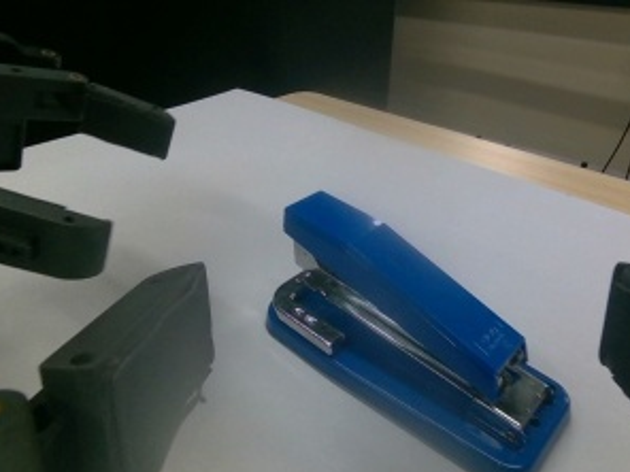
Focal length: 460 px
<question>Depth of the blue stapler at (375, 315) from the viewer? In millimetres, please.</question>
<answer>190 millimetres</answer>
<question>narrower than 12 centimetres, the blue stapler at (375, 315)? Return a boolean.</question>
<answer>true</answer>
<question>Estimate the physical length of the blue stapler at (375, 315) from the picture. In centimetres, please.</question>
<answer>12.7 centimetres</answer>
